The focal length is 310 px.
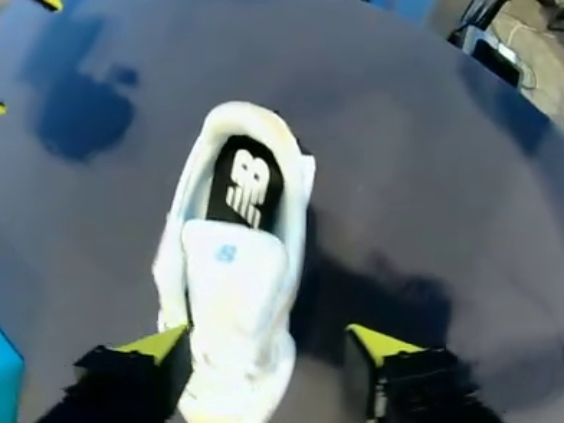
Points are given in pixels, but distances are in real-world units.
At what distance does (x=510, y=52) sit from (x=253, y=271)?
1115 mm

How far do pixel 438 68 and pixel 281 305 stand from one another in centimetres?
30.4

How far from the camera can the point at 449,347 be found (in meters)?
0.25

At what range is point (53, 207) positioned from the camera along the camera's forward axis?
0.976 ft

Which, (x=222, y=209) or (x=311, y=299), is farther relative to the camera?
(x=311, y=299)

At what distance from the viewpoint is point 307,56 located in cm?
29.8

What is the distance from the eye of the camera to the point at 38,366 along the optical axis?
0.27 metres

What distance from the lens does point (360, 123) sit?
285 mm

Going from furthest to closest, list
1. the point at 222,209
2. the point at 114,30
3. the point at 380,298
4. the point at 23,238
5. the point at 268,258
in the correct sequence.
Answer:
the point at 114,30 → the point at 23,238 → the point at 380,298 → the point at 222,209 → the point at 268,258

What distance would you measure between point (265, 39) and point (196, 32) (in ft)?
0.29

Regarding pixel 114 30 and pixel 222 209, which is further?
pixel 114 30

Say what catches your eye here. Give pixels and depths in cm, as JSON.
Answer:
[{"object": "flat black insole", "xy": [243, 184], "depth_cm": 23.9}, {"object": "white sneaker", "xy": [232, 271], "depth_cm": 18.1}]

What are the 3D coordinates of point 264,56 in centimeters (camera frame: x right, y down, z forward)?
(-1.8, -16.9, 30.2)

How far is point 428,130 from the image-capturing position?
0.919 ft

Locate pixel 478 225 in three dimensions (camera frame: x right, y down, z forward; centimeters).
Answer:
(20.1, 1.4, 26.5)

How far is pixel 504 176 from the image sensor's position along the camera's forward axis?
0.27 metres

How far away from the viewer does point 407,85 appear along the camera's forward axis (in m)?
0.29

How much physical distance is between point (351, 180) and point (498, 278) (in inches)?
7.59
